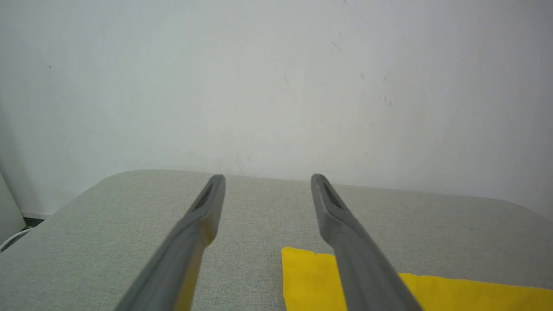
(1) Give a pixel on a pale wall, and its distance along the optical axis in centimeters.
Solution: 276,86, 57.5 cm
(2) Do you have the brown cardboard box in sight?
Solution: no
